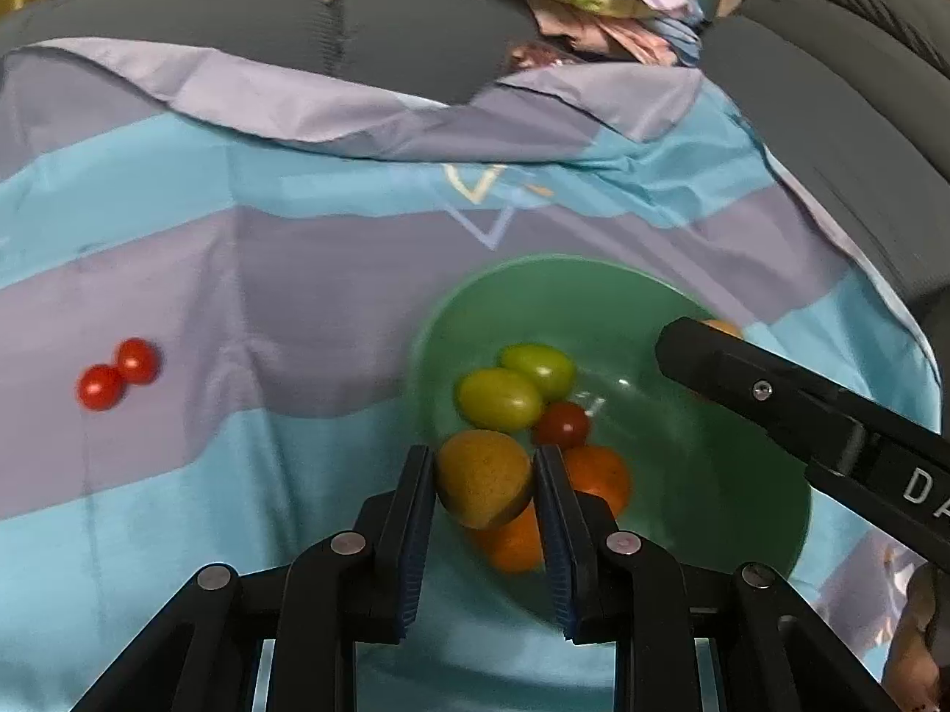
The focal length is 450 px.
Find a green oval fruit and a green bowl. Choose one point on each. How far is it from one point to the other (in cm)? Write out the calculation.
Green oval fruit: at (497, 400), depth: about 23.5 cm
Green bowl: at (722, 496), depth: about 23.6 cm
Gap across the image: about 15.0 cm
Depth gap = 23.6 - 23.5 = 0.1 cm
Distance = sqrt(gap across the image^2 + depth gap^2) = sqrt(15.0^2 + 0.1^2) = 15.0 cm
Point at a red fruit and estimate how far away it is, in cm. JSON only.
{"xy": [101, 386], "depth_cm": 18.7}
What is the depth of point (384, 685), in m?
0.135
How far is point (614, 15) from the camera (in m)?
0.505
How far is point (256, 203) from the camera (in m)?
0.301
